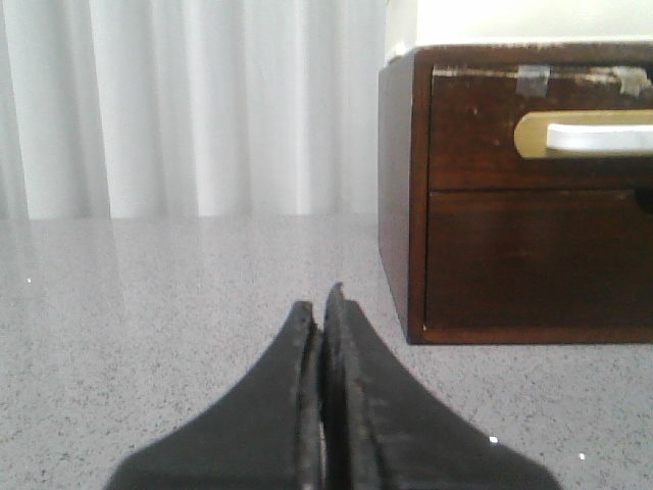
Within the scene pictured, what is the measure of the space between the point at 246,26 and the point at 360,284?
0.443 metres

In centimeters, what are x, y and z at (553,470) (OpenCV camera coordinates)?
(11.2, 12.2, 24.9)

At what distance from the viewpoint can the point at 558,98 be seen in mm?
327

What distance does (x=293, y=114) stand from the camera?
0.761 metres

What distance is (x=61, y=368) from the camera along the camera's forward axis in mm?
356

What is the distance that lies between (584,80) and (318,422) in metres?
0.319

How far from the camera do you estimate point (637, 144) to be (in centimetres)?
30.2

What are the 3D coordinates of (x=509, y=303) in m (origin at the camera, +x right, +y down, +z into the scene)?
(0.131, 0.058, 0.361)

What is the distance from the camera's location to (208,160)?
77.9cm

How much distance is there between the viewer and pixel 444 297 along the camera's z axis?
362 mm

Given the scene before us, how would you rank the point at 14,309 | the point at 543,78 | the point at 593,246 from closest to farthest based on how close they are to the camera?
the point at 543,78 < the point at 593,246 < the point at 14,309

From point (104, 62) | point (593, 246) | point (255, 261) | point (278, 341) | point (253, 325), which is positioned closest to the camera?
point (278, 341)

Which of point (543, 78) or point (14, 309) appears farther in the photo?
point (14, 309)

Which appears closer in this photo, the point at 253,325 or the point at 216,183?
the point at 253,325

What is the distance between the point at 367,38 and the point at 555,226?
0.484 meters

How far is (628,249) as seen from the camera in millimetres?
349

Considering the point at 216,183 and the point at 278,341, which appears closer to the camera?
the point at 278,341

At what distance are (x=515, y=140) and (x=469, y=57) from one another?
0.204ft

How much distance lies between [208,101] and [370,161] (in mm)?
263

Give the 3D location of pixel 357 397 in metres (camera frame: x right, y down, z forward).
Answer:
(0.005, 0.027, 0.078)

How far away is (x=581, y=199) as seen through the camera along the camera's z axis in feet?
1.122

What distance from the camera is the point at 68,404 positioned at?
31.2 centimetres

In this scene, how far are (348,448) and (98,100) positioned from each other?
79.7cm
